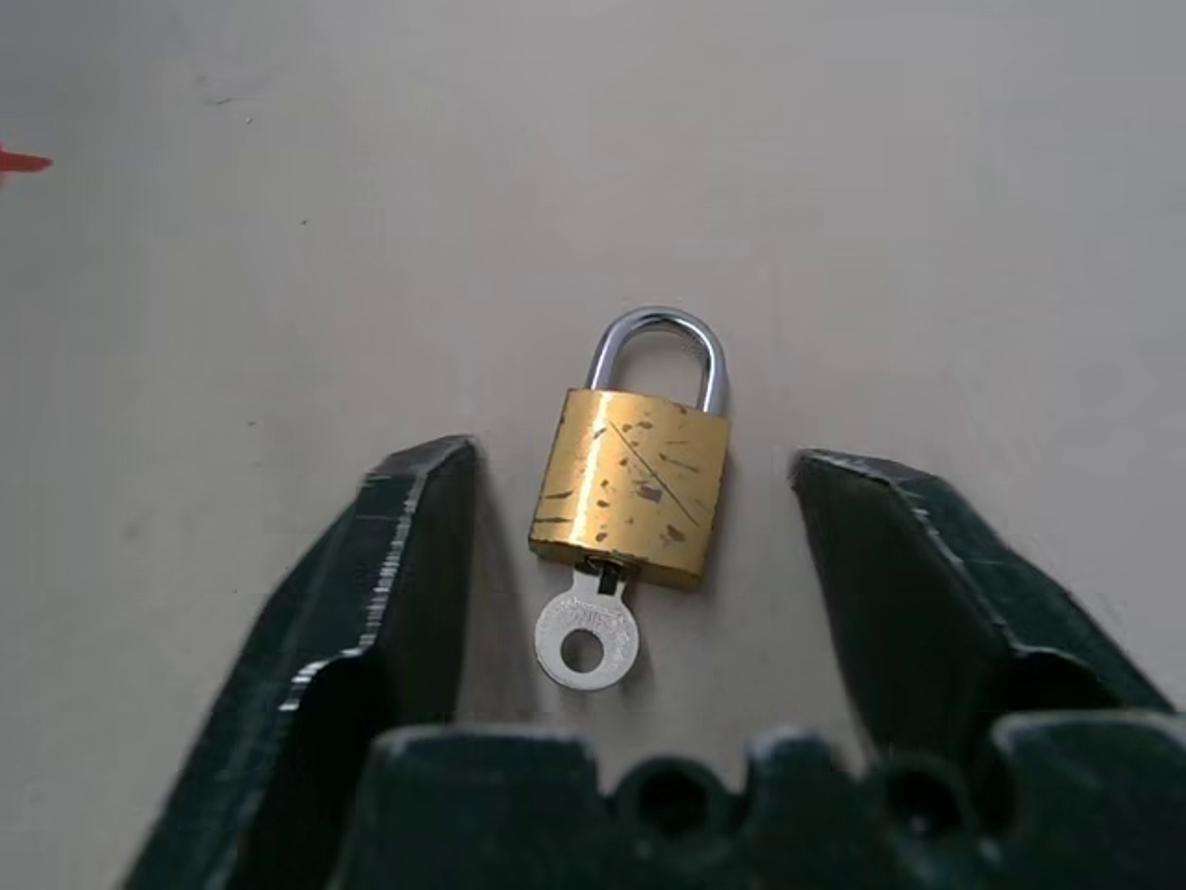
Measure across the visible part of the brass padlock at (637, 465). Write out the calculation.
True size: about 5.8 cm
Edge pixels: (582, 686), (676, 310)
Apparent size = sqrt((676 - 582)^2 + (686 - 310)^2) = 388 px
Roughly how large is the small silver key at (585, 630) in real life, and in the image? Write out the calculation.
True size: about 1.5 cm
Edge pixels: (582, 573), (589, 690)
Apparent size = sqrt((589 - 582)^2 + (690 - 573)^2) = 117 px
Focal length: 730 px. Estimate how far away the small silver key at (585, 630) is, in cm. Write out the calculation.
Distance = focal length * true size / apparent size = 730 * 1.5 / 117 = 9.4 cm
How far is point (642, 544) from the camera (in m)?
0.093
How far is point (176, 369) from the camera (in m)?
0.112
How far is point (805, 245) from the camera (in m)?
0.125
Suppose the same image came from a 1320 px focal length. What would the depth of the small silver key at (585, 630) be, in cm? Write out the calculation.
Distance = focal length * true size / apparent size = 1320 * 1.5 / 117 = 16.9 cm
